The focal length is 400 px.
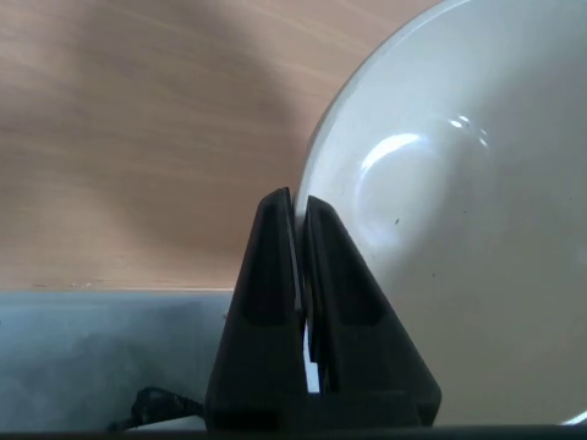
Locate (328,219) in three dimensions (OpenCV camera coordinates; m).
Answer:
(0.009, 0.000, 0.109)

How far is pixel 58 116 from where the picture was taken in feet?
0.541

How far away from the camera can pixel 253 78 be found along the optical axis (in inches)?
9.22

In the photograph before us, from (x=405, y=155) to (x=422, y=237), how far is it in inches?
1.45

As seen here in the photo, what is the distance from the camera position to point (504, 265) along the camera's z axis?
0.582 ft

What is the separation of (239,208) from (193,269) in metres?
0.041

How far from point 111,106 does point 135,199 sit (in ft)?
0.151

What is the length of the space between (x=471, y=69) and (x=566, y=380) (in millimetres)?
122

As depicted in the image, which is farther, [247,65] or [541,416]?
[247,65]

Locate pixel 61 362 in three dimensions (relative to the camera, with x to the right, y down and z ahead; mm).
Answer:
(-471, 290, 771)

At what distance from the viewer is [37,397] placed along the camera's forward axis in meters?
0.743

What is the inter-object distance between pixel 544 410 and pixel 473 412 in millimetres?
25

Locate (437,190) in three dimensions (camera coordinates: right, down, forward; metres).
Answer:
(0.062, -0.013, 0.175)

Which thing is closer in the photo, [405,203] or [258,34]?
[405,203]

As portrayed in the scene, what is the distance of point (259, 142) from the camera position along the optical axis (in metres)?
0.223

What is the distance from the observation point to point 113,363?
82.4cm

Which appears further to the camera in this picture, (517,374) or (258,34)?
(258,34)

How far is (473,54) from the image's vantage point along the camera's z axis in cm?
14.4

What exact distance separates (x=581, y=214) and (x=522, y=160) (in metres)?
0.031

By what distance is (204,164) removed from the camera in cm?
19.9

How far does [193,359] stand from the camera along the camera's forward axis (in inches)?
36.32
